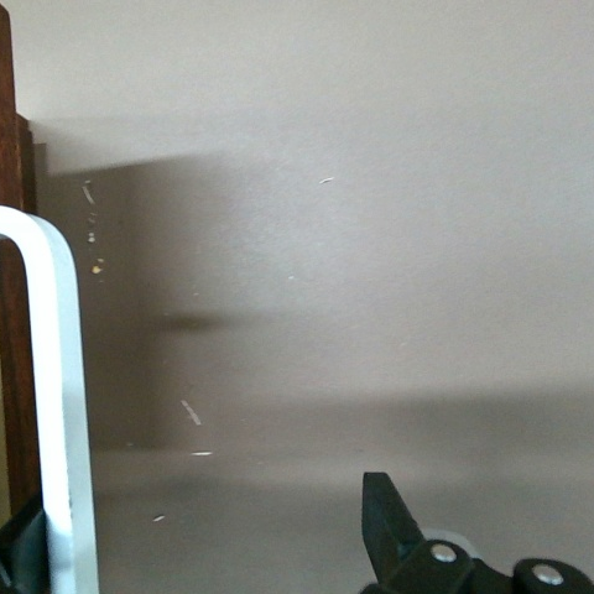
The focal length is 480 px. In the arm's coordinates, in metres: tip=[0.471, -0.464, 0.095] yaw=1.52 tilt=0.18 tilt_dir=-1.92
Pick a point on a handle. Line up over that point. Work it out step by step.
Handle: pixel (55, 318)
Spot straight below the gripper: (266, 407)
Error right in the image ≈ -0.033 m
Error up in the image ≈ 0.060 m
Image right, in the arm's axes = (cos(yaw), sin(yaw)) = (cos(1.52), sin(1.52)) = (0.051, 0.999)
Image up, in the arm's axes = (-sin(yaw), cos(yaw)) = (-0.999, 0.051)
Move = error right × image right + error up × image up = -0.033 × (0.051, 0.999) + 0.060 × (-0.999, 0.051) = (-0.062, -0.030) m
New position = tip + move = (0.471, -0.464) + (-0.062, -0.030) = (0.409, -0.494) m
Length of the move = √((-0.062)² + (-0.030)²) = 0.069 m
Lined up before the move (within 0.02 m)? 0.069 ≥ 0.02, so no
